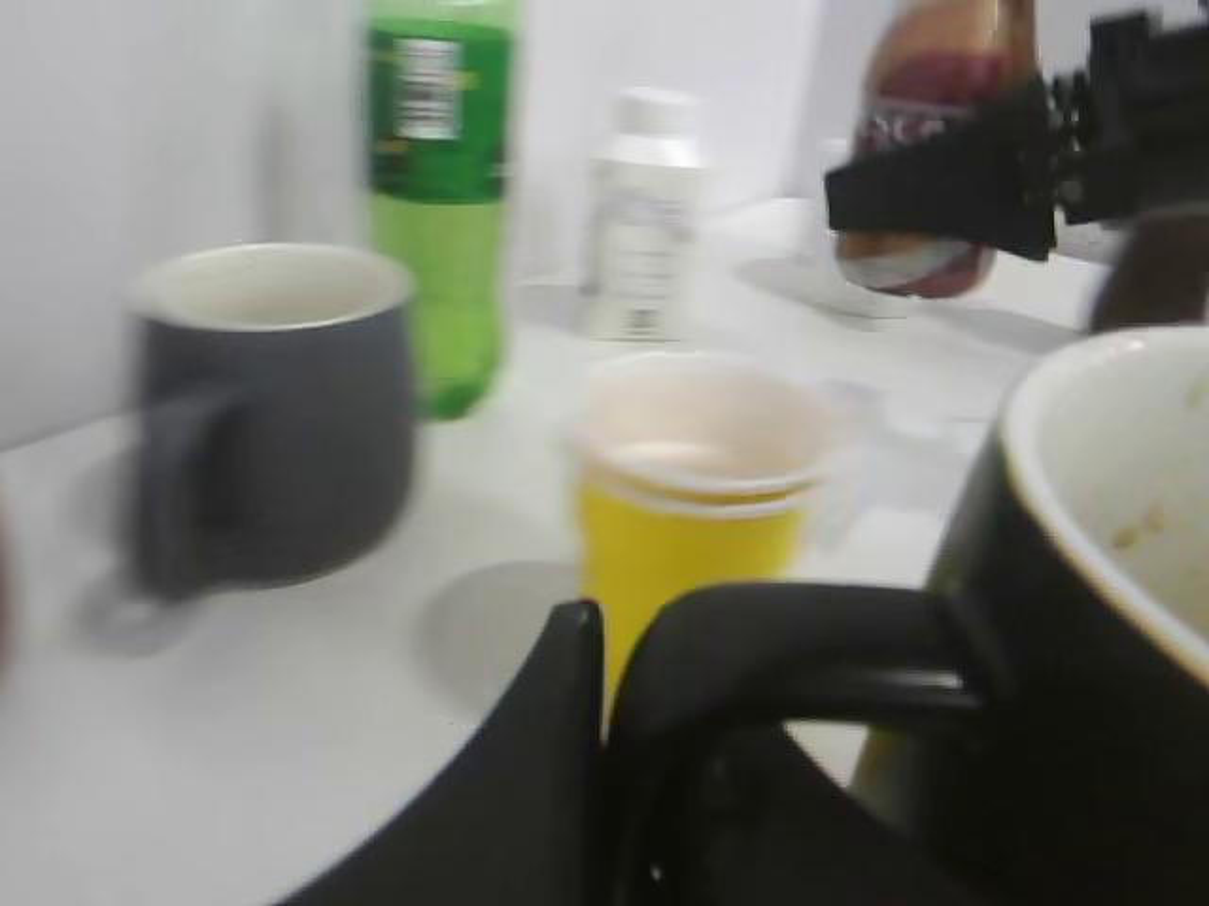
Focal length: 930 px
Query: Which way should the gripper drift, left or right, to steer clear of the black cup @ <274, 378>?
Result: right
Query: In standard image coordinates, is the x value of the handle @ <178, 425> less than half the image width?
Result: yes
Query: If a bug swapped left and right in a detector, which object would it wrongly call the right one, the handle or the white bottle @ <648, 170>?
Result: the handle
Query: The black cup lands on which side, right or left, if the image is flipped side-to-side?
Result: right
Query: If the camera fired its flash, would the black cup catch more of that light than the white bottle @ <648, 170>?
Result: yes
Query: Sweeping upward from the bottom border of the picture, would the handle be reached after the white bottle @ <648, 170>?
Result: no
